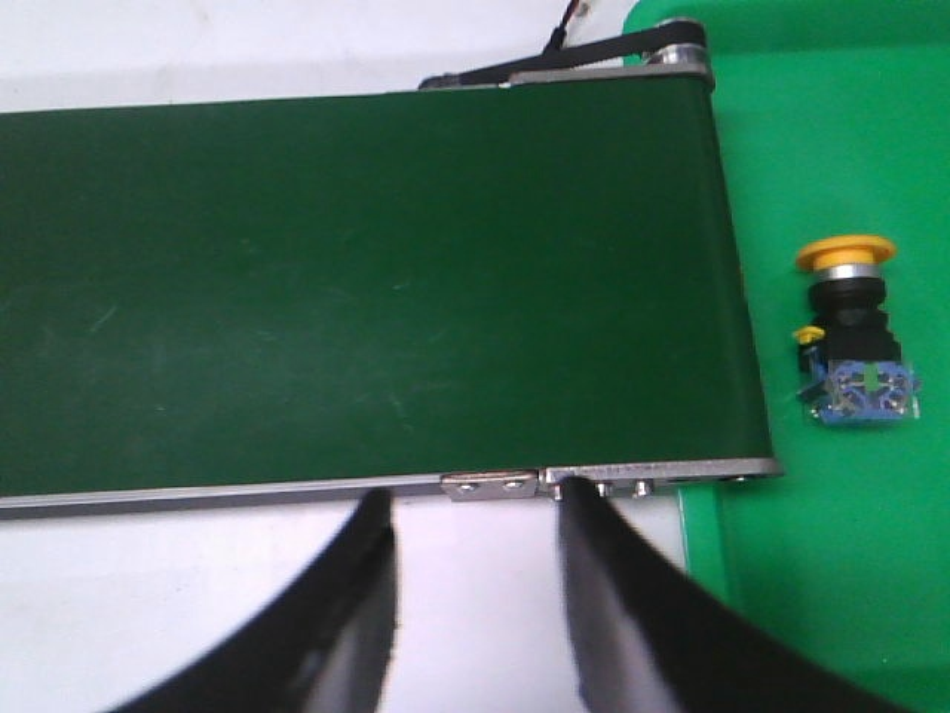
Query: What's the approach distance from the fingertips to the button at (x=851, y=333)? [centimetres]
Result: around 17.7 centimetres
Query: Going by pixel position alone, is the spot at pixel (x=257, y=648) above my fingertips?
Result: no
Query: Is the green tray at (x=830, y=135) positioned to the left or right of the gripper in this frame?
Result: right
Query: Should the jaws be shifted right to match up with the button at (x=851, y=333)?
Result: yes
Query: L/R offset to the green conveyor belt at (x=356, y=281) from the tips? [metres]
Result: left by 0.045 metres
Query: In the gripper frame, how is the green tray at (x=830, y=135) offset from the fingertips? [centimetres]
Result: right by 16.7 centimetres; up by 3.8 centimetres; forward by 26.8 centimetres
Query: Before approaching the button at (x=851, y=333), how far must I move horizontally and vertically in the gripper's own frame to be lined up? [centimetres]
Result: right by 14.6 centimetres; down by 2.9 centimetres
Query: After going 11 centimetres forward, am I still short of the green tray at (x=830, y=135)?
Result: yes
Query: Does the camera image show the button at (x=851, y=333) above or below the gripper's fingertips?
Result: above
